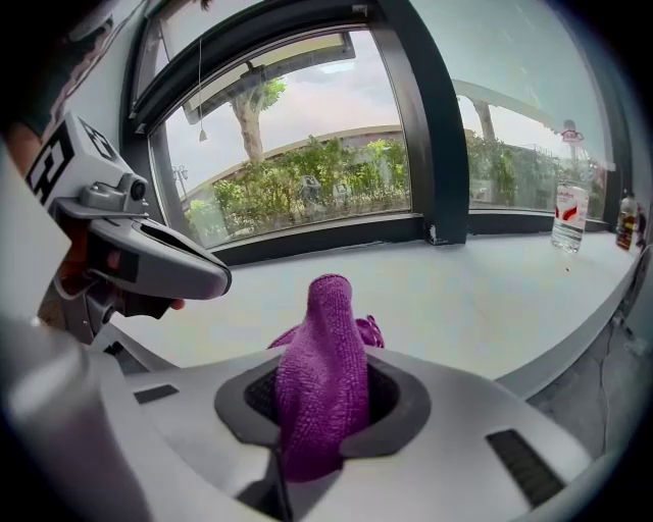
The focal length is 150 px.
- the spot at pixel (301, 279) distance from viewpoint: 10.0 inches
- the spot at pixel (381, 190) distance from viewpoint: 13.9 inches
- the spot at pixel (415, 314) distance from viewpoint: 5.5 inches
